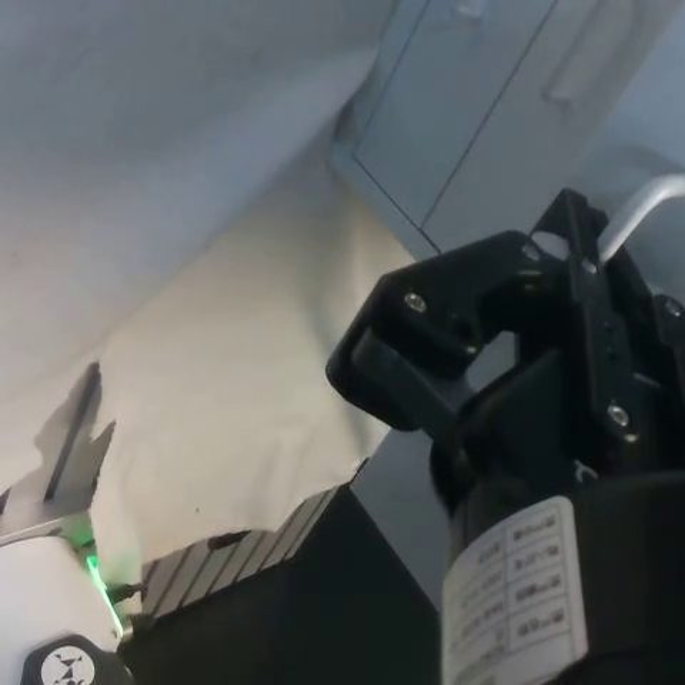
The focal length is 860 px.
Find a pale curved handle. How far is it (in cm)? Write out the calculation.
Pixel: (607, 27)
Endpoints: (576, 38), (610, 59)
Apparent size = sqrt((610 - 576)^2 + (59 - 38)^2) = 40 px
Physical size ≈ 2.1 cm
Depth = focal length * physical size / apparent size = 860 * 2.1 / 40 = 45.1 cm
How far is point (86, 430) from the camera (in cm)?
64.7
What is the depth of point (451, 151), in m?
0.527
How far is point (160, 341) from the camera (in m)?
0.636
